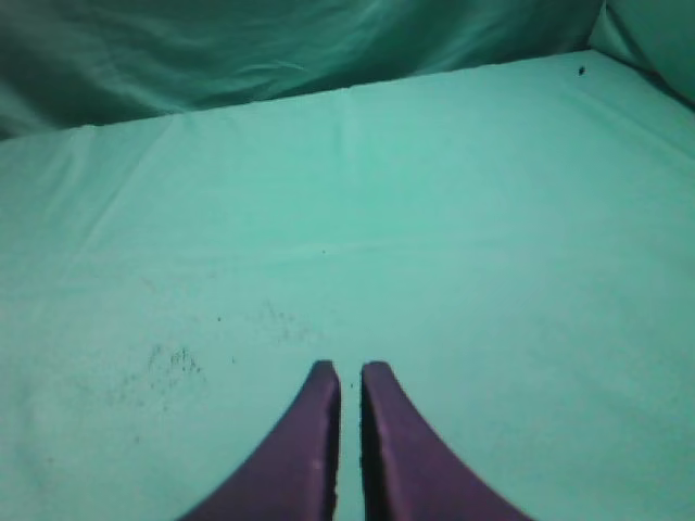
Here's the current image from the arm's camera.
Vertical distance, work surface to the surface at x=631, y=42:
2.1 cm
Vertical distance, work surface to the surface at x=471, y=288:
0.0 cm
